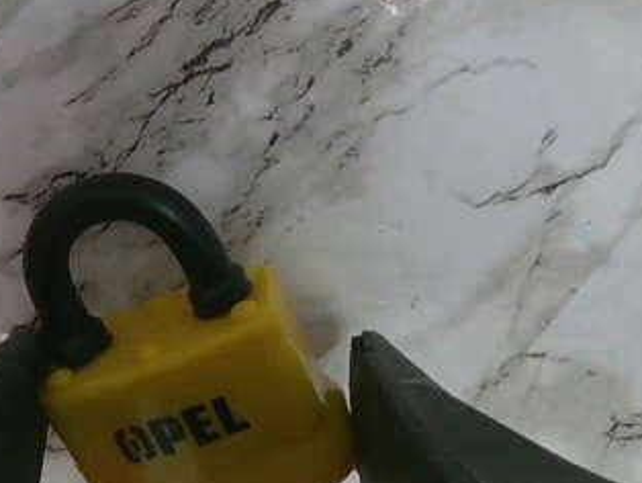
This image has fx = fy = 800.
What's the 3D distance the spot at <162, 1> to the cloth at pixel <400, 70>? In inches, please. I don't see any cloth in this image.
